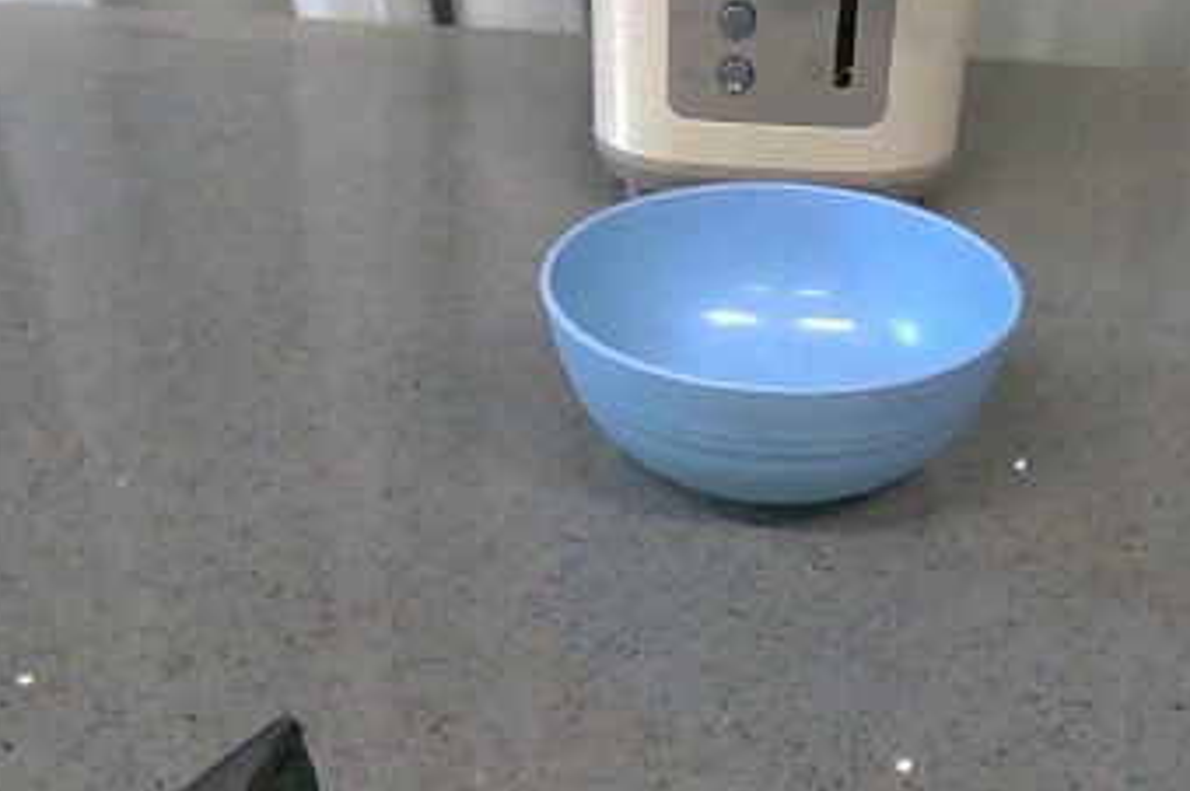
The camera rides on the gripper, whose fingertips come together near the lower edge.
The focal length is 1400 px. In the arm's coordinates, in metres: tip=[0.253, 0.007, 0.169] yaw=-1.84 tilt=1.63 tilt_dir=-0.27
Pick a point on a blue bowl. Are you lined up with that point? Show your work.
Blue bowl: at (782, 344)
Where the gripper would land if lowered vertically: below the image
Gap right in the image ≈ 0.003 m
Gap up in the image ≈ 0.348 m
Image right, in the arm's axes = (cos(yaw), sin(yaw)) = (cos(-1.84), sin(-1.84)) = (-0.266, -0.964)
Image up, in the arm's axes = (-sin(yaw), cos(yaw)) = (0.964, -0.266)
Move = gap right · image right + gap up · image up = 0.003 · (-0.266, -0.964) + 0.348 · (0.964, -0.266) = (0.335, -0.095) m
Goal = tip + move = (0.253, 0.007) + (0.335, -0.095) = (0.588, -0.088) m
Length of the move = √(0.335² + (-0.095)²) = 0.348 m
Lined up (within 0.02 m)? 0.348 ≥ 0.02, so no
